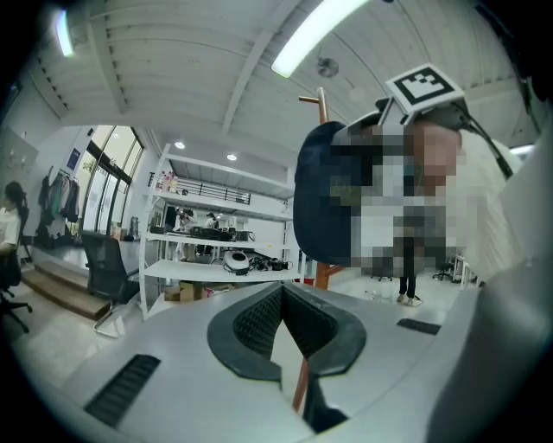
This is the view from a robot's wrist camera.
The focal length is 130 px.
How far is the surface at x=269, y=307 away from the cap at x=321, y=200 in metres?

0.17

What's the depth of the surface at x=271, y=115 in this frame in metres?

1.57

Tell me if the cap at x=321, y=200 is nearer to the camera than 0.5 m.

yes

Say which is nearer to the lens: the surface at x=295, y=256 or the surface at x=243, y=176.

surface at x=243, y=176

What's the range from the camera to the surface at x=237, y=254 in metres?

1.58

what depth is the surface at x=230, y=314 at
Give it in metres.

0.06

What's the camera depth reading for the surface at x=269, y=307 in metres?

0.08

